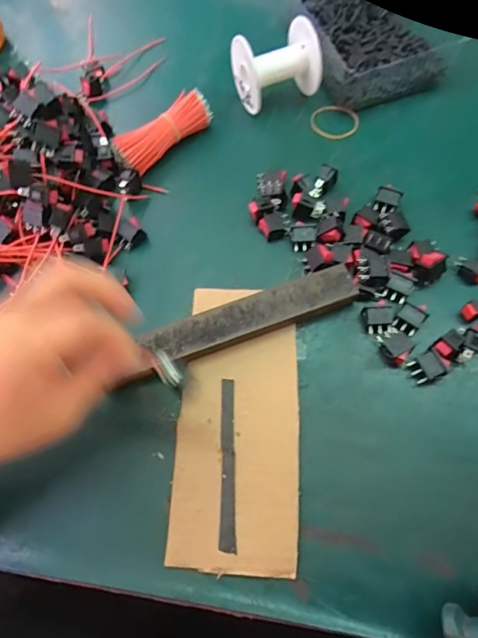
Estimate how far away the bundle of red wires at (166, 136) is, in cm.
39.9
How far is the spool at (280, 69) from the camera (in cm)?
40.6
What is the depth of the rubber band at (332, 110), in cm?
41.6
